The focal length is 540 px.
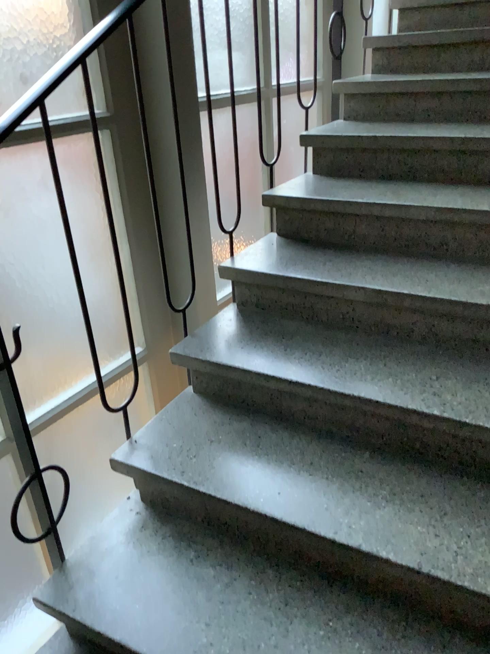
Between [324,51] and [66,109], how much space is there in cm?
152

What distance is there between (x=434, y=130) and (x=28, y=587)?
7.39ft

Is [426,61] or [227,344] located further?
[426,61]

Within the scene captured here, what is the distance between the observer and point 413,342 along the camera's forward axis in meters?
1.56

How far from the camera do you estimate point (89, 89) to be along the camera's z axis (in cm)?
119

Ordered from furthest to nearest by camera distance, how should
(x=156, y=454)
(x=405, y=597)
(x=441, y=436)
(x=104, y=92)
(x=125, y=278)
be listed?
(x=125, y=278) > (x=104, y=92) > (x=156, y=454) > (x=441, y=436) > (x=405, y=597)

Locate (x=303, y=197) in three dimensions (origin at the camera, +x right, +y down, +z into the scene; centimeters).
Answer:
(21, -43, 190)

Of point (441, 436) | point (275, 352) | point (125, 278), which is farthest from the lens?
point (125, 278)

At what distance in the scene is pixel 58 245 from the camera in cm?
169

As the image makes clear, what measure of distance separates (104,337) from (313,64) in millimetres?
1459

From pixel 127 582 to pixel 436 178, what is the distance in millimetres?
1596

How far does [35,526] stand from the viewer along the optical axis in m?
1.47

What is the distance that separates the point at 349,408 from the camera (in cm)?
137

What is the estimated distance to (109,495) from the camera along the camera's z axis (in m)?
2.08

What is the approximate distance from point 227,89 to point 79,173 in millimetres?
632

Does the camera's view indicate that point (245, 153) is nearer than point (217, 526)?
No

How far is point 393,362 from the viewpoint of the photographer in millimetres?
1471

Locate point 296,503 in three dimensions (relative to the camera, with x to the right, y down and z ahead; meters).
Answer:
(0.12, 0.42, 1.24)

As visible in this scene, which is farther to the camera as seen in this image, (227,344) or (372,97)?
(372,97)

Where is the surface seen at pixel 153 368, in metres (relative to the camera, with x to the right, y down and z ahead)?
(-0.38, 0.20, 2.29)

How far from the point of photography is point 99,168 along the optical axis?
1.33 metres

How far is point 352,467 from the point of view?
1.34 m

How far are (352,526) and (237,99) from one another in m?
1.66
